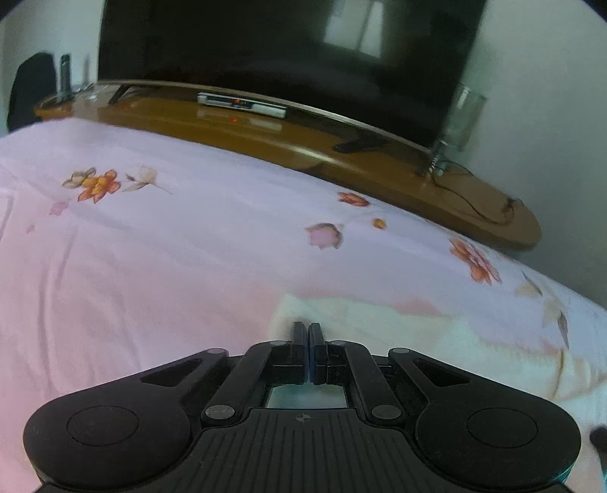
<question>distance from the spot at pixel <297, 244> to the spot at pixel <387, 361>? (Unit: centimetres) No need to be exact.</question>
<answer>Estimated: 13 centimetres.</answer>
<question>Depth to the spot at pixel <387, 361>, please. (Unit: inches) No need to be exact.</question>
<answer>Close to 4 inches.</answer>
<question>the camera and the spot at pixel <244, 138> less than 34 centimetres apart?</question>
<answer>No.</answer>
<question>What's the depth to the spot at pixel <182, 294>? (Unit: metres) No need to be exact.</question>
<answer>It's about 0.15 metres away.</answer>
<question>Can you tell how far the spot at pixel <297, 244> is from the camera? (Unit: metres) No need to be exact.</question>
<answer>That's 0.21 metres.</answer>
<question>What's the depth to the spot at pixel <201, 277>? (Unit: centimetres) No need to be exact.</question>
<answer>17 centimetres.</answer>
